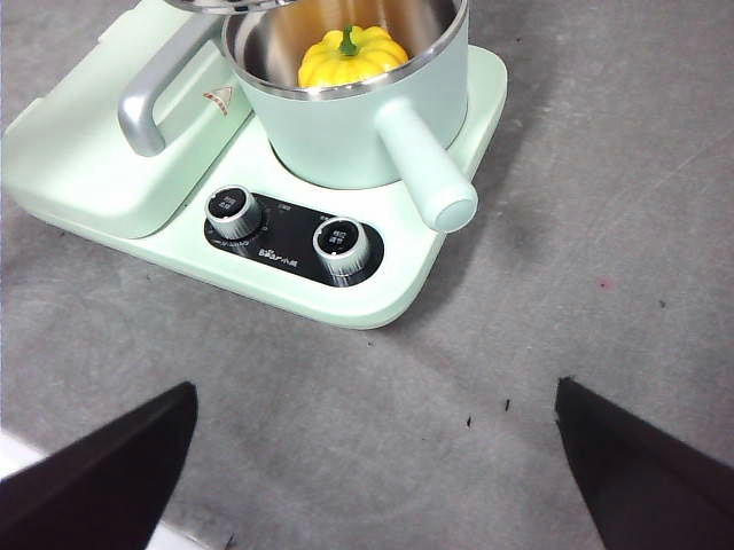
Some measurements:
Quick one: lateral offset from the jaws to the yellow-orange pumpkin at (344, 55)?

left by 0.022 metres

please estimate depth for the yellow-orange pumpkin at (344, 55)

about 0.362 metres

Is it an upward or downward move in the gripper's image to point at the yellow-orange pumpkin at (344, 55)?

up

